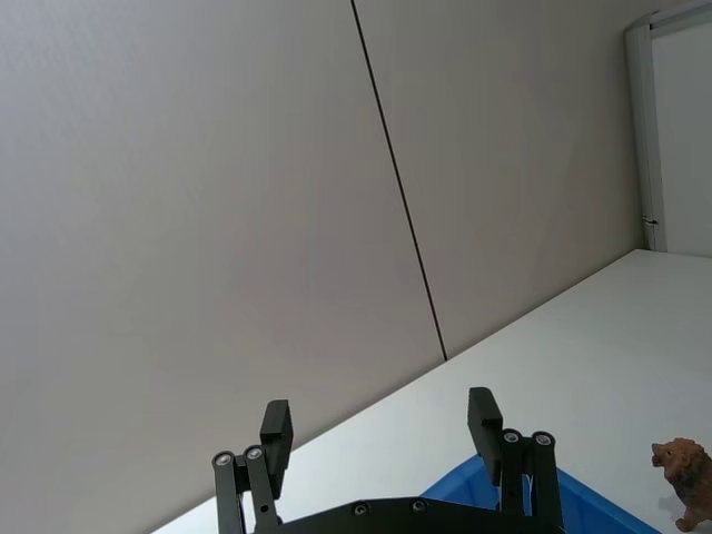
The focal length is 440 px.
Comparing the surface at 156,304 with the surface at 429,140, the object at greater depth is the surface at 429,140.
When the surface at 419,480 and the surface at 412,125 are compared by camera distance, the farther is the surface at 412,125.
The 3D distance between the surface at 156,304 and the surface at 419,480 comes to 12 inches.
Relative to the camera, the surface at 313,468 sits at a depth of 19 inches.
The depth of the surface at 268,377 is 20 inches.
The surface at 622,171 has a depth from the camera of 28 inches.
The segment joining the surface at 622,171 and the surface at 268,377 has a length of 25 inches.
